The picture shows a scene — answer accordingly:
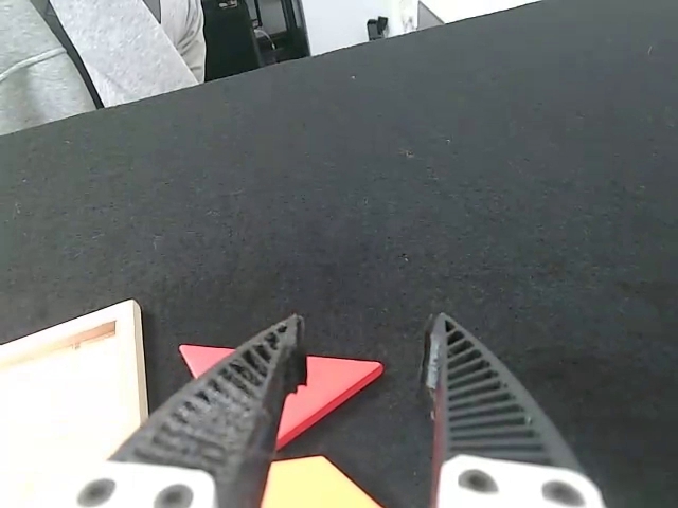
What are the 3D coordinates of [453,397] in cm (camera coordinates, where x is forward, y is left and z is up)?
(9.8, -2.5, -3.1)

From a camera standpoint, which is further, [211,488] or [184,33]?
[184,33]

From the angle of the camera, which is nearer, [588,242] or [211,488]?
[211,488]

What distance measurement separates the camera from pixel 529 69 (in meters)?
0.287

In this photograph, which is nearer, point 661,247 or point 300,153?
point 661,247

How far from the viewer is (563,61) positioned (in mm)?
285

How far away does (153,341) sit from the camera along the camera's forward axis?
231 mm

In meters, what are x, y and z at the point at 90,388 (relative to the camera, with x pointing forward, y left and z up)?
(0.218, 0.109, -0.064)

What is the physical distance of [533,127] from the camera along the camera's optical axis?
26.0cm

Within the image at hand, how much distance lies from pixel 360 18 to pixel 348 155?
780mm

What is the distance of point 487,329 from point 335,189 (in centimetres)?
11.1

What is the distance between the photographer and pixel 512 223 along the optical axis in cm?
22.8

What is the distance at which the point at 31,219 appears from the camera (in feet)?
0.988

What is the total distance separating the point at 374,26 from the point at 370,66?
2.342 ft

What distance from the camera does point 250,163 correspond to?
0.291 m

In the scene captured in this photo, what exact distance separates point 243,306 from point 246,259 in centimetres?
2.8

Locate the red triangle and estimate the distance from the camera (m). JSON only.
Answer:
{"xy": [334, 383], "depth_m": 0.189}

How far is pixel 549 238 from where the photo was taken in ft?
0.719
